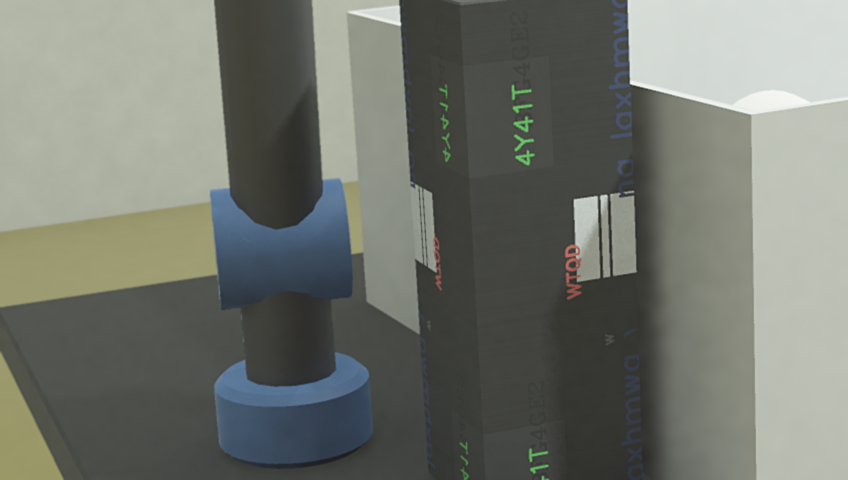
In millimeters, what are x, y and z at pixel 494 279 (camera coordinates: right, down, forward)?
(28, 15, 709)

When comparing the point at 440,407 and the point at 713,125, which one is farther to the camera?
the point at 440,407

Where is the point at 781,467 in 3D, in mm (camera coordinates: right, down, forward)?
(139, 88, 703)

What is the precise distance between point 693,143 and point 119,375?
382 mm

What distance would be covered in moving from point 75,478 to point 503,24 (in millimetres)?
316

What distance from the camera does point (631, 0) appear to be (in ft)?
3.567

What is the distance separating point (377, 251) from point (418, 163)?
286mm

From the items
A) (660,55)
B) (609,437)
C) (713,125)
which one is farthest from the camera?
(660,55)

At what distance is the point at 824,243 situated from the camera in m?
0.689

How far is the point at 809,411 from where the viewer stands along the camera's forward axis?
0.703 m

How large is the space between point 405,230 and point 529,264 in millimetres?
281

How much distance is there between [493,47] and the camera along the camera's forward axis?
68.8 centimetres

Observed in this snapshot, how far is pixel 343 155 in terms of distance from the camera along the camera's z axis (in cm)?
451.8

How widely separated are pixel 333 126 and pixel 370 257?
3.465m

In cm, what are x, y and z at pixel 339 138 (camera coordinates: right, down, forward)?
(-21.0, -25.2, 450.4)

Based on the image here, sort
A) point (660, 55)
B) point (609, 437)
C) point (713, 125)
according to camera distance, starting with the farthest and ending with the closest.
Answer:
point (660, 55)
point (609, 437)
point (713, 125)

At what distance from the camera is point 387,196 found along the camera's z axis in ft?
3.298

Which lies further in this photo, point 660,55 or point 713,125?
point 660,55

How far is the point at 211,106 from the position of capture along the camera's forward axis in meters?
4.365

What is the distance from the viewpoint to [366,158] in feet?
3.365

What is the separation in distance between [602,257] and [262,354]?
17.5 cm

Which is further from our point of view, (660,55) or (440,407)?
(660,55)

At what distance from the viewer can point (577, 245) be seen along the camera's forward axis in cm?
71.9
